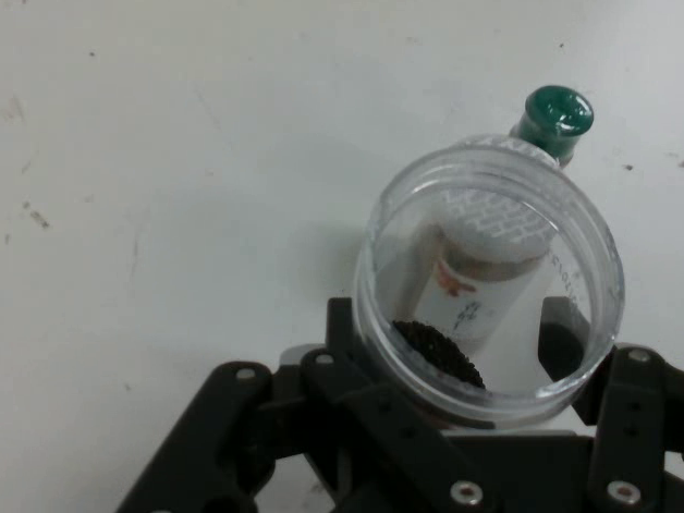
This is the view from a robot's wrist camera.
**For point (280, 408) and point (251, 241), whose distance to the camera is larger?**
Point (251, 241)

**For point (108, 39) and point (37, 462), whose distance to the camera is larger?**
Point (108, 39)

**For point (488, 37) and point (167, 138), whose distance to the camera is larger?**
Point (488, 37)

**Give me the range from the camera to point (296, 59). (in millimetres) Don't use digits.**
Five hundred two millimetres

